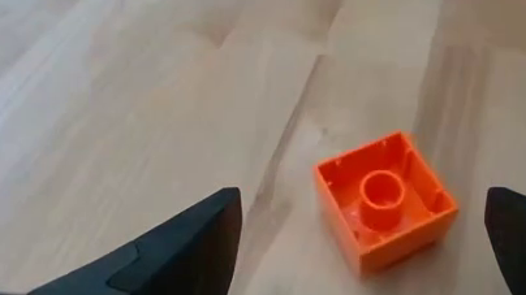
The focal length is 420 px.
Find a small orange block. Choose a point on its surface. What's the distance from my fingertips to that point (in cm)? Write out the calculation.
Where the fingertips would meet: pixel (360, 211), depth ≈ 11.0 cm
Small orange block: pixel (388, 203), depth ≈ 12.6 cm
Ahead = object depth − fingertip depth = 12.6 − 11.0 = 1.6 cm
Right of the fingertips ≈ 1.0 cm
Down from the fingertips ≈ 0.0 cm
Distance = √(ahead² + right² + down²) = √(1.6² + 1.0² + 0.0²) = 1.9 cm
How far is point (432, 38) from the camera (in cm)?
19.3
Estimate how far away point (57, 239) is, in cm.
14.4
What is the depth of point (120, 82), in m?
0.19
